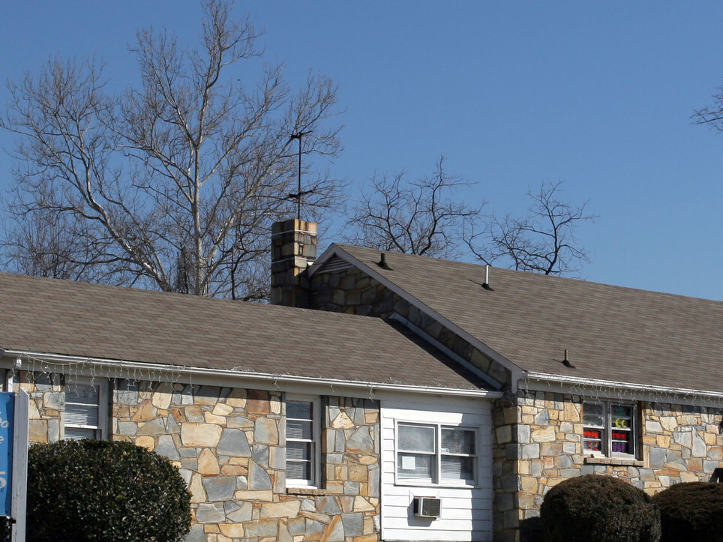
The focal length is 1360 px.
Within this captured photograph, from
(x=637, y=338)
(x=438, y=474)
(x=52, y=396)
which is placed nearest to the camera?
(x=52, y=396)

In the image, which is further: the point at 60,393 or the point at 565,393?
the point at 565,393

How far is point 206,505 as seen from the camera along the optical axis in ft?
61.6

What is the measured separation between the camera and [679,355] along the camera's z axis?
26670 mm

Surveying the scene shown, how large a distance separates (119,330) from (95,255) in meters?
18.0

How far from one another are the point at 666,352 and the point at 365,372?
819 centimetres

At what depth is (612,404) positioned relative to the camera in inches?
935

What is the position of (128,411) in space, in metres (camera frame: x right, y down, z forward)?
(-3.10, 1.89, 18.46)

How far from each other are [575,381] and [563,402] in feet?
1.60

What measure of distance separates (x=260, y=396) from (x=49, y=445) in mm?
3931

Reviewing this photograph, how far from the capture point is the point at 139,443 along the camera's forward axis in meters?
18.4

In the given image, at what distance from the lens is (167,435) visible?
18.7m

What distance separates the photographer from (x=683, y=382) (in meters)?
24.6

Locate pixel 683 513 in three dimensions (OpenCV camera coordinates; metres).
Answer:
(5.04, 3.81, 20.95)

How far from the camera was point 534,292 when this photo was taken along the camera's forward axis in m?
28.3

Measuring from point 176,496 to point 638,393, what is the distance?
9.96 meters

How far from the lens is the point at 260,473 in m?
19.5

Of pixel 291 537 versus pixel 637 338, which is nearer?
pixel 291 537

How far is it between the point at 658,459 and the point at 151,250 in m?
17.8

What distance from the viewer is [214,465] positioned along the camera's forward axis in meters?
19.0

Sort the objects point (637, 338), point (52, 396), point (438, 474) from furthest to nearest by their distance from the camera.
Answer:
1. point (637, 338)
2. point (438, 474)
3. point (52, 396)

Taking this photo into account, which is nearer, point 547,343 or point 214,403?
point 214,403

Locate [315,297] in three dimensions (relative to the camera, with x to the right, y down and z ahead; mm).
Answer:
(-913, 529, 27341)
